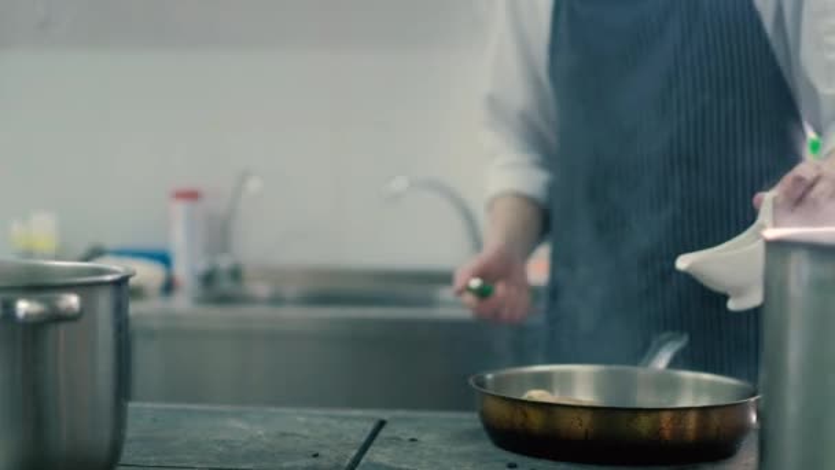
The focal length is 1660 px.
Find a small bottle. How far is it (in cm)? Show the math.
Pixel: (186, 239)
Edge pixels: (186, 188), (186, 297)
Span in the image = 297 − 188 = 109 px
True span ≈ 20.9 cm
Depth = focal length × true span ÷ span in the image = 1660 × 20.9 ÷ 109 = 318.3 cm
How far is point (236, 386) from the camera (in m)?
2.847
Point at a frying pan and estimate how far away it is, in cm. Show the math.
Pixel: (618, 410)
Edge pixels: (478, 407), (756, 412)
Span in the image = √((756 − 478)² + (412 − 407)²) = 278 px
True span ≈ 29.2 cm
Depth = focal length × true span ÷ span in the image = 1660 × 29.2 ÷ 278 = 174.4 cm
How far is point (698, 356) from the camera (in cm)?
211.8
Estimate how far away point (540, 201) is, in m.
2.372
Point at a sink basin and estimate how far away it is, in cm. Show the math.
Pixel: (337, 289)
Edge pixels: (197, 300), (449, 286)
Span in the image = √((449 − 197)² + (300 − 286)²) = 252 px
True span ≈ 49.0 cm
Depth = focal length × true span ÷ span in the image = 1660 × 49.0 ÷ 252 = 322.8 cm
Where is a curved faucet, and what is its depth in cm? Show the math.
Pixel: (225, 259)
Edge pixels: (214, 293), (246, 172)
Span in the image = √((246 − 214)² + (293 − 172)²) = 125 px
True span ≈ 23.9 cm
Depth = focal length × true span ÷ span in the image = 1660 × 23.9 ÷ 125 = 317.4 cm
